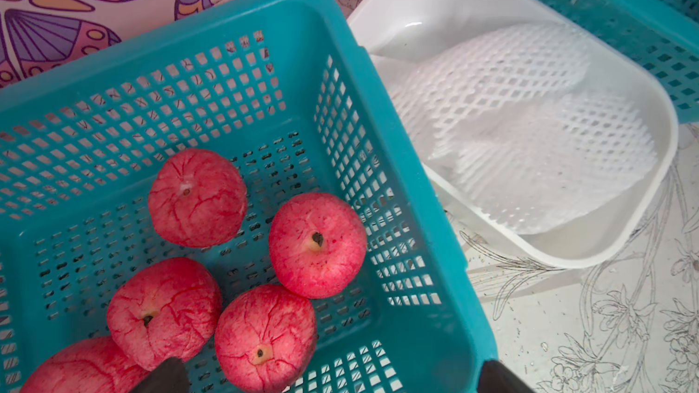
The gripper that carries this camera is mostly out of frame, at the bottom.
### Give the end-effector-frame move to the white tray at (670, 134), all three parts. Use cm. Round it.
24 cm to the right; 3 cm up; 15 cm forward

